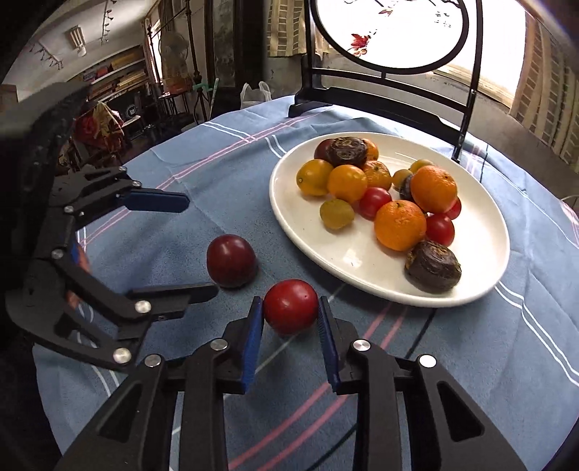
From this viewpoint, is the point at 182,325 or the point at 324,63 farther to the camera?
the point at 324,63

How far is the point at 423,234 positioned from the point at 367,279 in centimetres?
5.7

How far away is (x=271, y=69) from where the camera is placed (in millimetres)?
1206

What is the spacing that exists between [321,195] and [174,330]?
0.18m

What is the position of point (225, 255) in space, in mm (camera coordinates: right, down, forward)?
(-44, 6, 147)

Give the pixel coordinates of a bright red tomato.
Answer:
(291, 305)

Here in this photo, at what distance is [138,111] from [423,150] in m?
4.32

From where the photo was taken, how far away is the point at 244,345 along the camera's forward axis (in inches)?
3.16

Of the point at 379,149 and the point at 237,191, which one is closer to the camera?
the point at 237,191

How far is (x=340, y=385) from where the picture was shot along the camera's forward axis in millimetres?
65

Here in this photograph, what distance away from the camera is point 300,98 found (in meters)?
0.41

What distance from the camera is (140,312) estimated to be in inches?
3.34

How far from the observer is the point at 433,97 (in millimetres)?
259

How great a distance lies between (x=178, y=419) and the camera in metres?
0.09

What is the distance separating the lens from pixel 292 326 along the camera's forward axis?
11.2 cm

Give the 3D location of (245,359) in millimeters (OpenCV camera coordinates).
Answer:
(-17, 42, 75)

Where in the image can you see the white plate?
(325, 262)

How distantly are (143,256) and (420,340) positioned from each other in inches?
9.86

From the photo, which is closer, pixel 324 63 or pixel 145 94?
pixel 324 63
